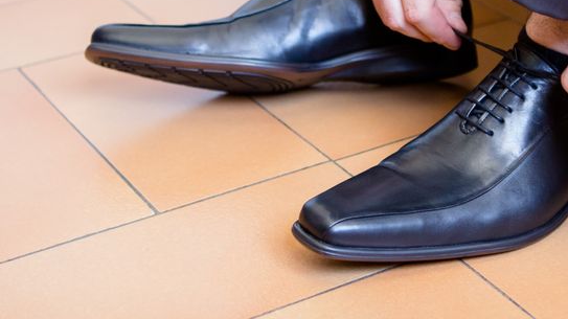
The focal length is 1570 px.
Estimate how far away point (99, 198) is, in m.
1.114
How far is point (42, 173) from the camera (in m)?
1.145
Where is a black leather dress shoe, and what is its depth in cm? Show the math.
Position in the image: (284, 38)
Edge pixels: (89, 47), (469, 22)
Size in the image = sqrt((469 - 89)^2 + (47 - 22)^2) = 381 px
True size: about 29.5 cm
Depth = focal length * true size / size in the image = 1570 * 29.5 / 381 = 121.6 cm
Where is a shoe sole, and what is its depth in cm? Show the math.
Position in the image: (280, 71)
Edge pixels: (86, 55), (472, 68)
Size in the image = sqrt((472 - 86)^2 + (68 - 55)^2) = 386 px
True size: about 30.0 cm
Depth = focal length * true size / size in the image = 1570 * 30.0 / 386 = 122.0 cm
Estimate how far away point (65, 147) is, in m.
1.179
